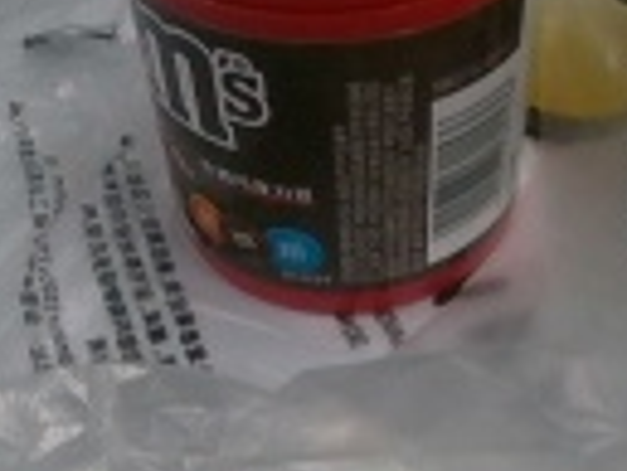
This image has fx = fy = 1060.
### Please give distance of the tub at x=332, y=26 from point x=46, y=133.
About 8.9cm

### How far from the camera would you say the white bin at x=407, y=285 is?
Not in the image

